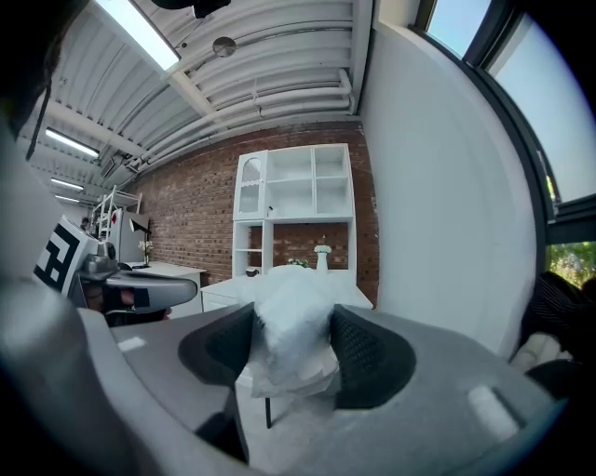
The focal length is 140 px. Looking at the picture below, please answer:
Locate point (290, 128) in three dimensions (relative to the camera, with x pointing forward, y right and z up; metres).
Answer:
(1.466, -0.079, 1.311)

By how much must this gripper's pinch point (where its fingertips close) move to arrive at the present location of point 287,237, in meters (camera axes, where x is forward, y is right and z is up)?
(1.262, -0.084, 0.040)

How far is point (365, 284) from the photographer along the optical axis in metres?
1.22

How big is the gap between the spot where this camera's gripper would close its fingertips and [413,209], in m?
0.94

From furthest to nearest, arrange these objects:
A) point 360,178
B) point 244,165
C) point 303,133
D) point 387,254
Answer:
point 303,133 → point 360,178 → point 244,165 → point 387,254

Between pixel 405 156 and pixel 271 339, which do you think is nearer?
pixel 271 339

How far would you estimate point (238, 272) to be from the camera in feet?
3.76

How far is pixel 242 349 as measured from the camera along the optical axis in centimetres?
6.9

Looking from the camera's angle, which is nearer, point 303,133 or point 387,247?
point 387,247

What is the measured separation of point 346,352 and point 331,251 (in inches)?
49.76

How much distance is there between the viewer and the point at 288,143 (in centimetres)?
144.9

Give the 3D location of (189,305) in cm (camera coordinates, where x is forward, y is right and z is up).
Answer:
(122.0, -116.3, -75.4)

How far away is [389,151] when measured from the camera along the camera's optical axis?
34.26 inches

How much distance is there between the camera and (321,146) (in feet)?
3.48

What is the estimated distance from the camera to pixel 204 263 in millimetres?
1509

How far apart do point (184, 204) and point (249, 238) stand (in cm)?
120.2

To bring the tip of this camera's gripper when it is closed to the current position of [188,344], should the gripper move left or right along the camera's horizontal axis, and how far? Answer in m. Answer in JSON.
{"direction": "left", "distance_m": 0.034}

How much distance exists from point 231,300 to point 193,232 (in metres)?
1.35

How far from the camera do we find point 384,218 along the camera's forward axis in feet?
3.65

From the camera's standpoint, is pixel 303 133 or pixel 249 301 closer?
pixel 249 301

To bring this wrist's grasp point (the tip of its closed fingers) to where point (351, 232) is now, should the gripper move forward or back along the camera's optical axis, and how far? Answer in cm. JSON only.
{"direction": "forward", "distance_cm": 95.8}

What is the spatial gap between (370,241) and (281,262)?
87.7 centimetres

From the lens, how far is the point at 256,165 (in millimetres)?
1143

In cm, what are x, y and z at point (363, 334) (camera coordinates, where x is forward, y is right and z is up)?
(5.5, 3.2, -4.6)

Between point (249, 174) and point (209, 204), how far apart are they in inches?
30.79

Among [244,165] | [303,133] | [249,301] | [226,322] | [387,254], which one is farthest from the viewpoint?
[303,133]

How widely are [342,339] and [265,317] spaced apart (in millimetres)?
50
